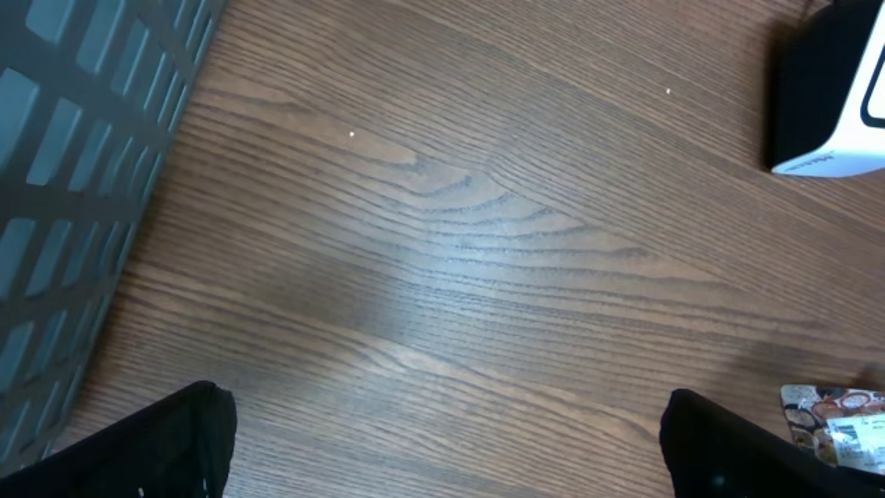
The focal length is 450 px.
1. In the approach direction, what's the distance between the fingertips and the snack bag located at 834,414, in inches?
7.4 in
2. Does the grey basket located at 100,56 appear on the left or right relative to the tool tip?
left
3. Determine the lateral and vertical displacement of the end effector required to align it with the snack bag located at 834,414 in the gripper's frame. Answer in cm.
right by 30.8 cm; down by 19.8 cm
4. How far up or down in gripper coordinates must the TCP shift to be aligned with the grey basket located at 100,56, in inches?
up by 2.6 in
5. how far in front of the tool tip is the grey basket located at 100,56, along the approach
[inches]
3.0 in
